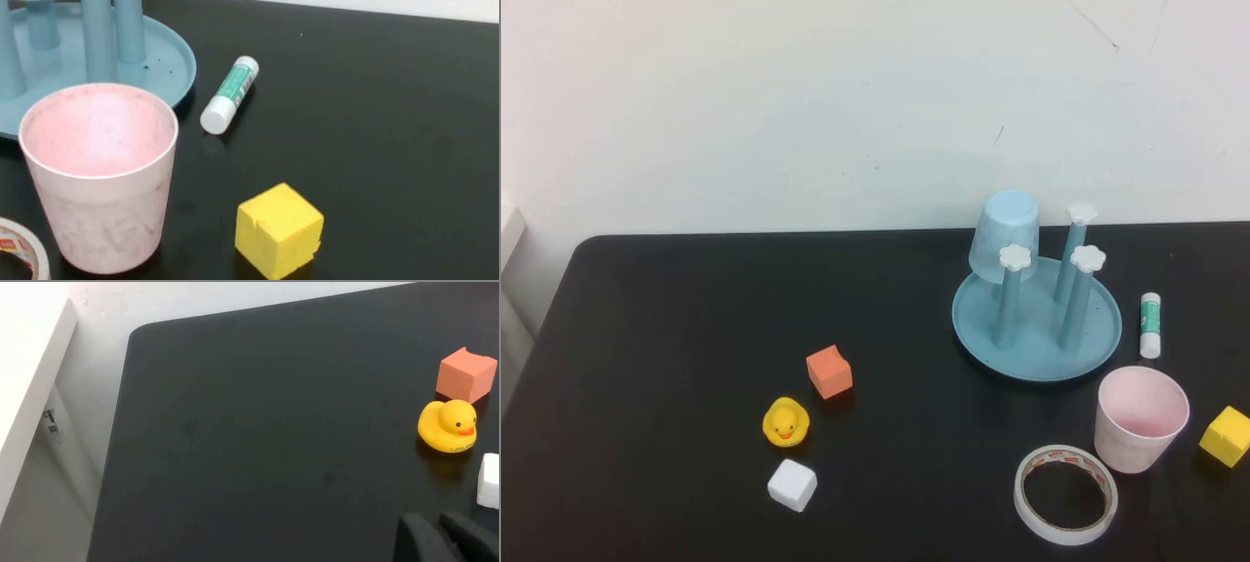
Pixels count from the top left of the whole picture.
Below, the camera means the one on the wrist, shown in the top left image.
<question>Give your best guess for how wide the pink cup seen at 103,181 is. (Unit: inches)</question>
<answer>2.7 inches</answer>
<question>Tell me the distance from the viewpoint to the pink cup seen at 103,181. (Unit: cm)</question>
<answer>30.3 centimetres</answer>
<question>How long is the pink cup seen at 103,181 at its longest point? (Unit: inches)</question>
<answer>4.0 inches</answer>
